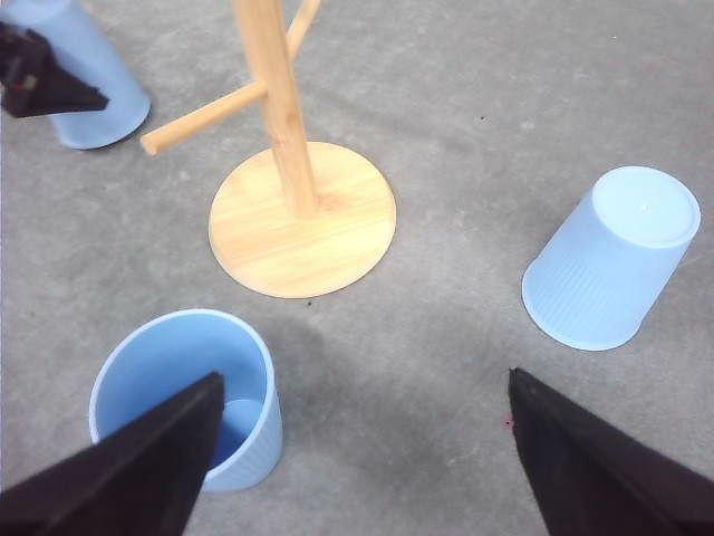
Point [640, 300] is 5.6 centimeters above the tabletop.
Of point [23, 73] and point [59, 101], point [23, 73] is higher.
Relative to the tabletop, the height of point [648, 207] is 10.7 centimeters.
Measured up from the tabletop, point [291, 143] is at 9.8 centimeters.
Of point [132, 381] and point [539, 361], point [539, 361] is lower.
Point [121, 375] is 9.7 centimeters above the tabletop.
